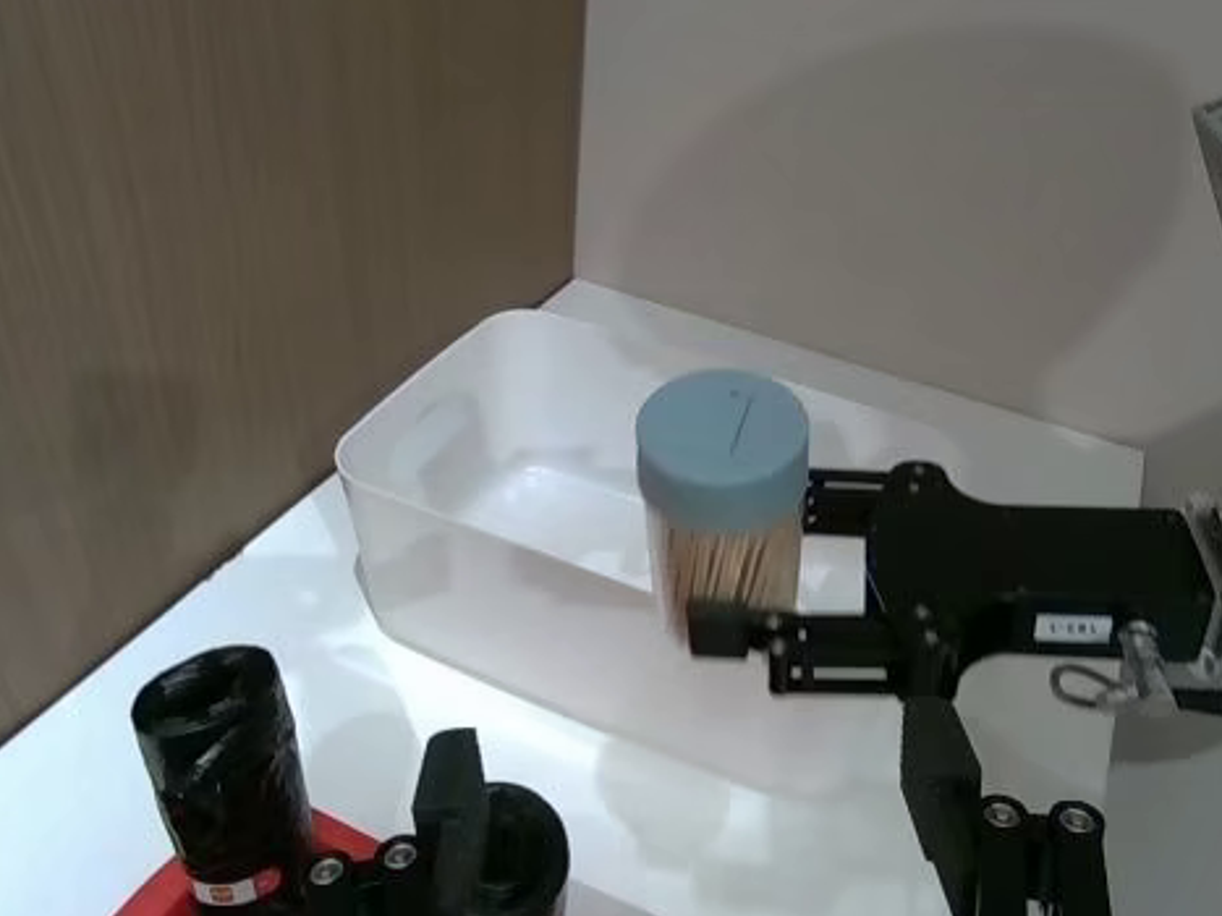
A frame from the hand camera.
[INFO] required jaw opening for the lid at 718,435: 5 cm
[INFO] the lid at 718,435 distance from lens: 29 cm
